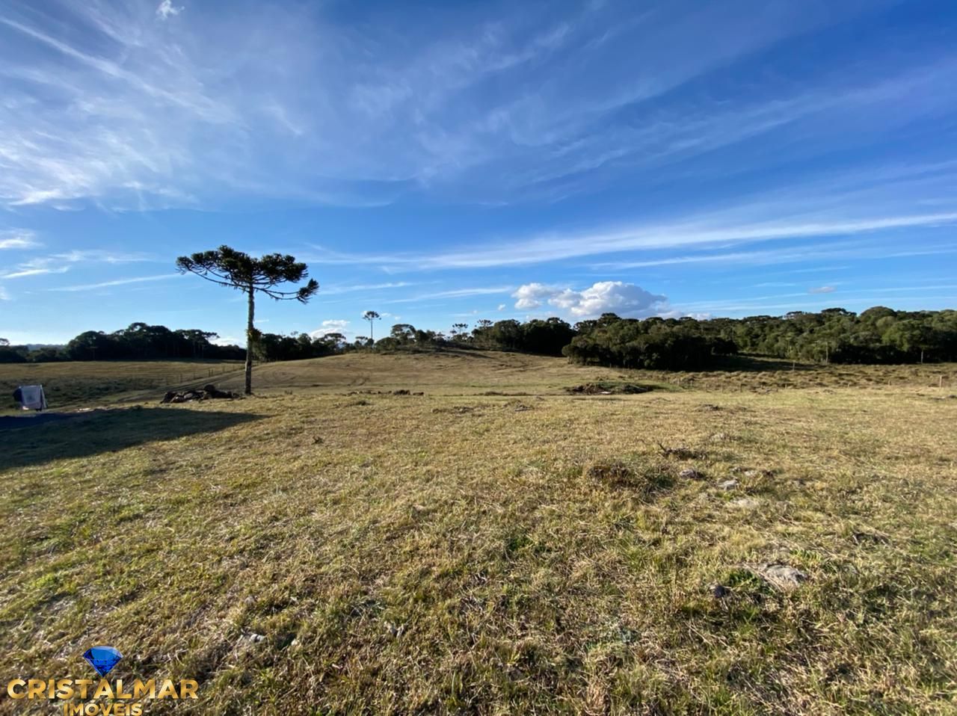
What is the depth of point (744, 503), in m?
4.68
